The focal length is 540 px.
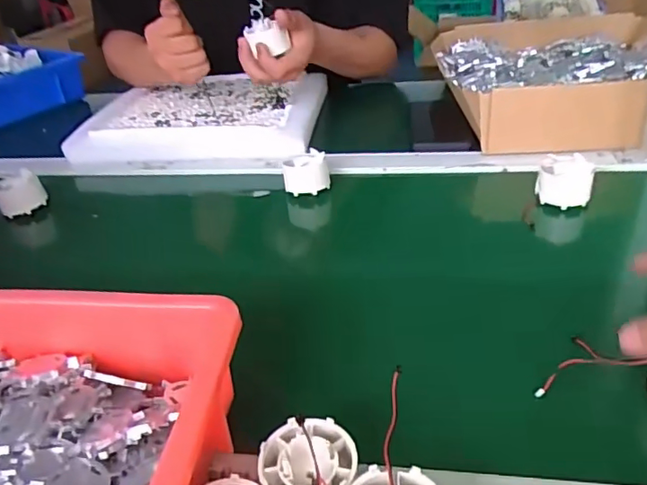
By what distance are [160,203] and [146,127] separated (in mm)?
170

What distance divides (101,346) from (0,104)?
0.686 m

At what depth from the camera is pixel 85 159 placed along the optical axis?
0.760 m

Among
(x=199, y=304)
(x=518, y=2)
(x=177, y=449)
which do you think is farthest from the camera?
(x=518, y=2)

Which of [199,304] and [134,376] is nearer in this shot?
[199,304]

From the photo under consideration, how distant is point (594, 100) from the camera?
0.646 m

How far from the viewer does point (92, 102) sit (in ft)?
3.663

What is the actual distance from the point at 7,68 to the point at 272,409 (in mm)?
794

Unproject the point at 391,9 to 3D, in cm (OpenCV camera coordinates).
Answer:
(11.7, -40.1, 93.8)

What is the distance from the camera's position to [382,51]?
0.872 meters

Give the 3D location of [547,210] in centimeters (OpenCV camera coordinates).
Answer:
(23.5, -3.3, 57.0)

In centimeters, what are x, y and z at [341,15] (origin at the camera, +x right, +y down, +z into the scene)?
(3.1, -37.7, 90.6)

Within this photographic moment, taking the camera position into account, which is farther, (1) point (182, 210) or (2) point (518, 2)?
(2) point (518, 2)

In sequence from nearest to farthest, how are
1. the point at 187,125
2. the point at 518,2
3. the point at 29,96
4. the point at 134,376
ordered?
the point at 134,376, the point at 187,125, the point at 29,96, the point at 518,2

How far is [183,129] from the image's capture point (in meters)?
0.762

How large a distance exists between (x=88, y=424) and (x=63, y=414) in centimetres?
1.6

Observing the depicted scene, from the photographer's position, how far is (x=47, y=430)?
1.033 feet

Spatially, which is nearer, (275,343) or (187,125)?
(187,125)

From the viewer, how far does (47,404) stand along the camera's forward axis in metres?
0.321

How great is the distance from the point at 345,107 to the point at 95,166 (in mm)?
425

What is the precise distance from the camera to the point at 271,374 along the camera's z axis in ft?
3.742

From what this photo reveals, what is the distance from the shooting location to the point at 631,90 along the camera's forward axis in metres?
0.638

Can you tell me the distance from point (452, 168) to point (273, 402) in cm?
67.8
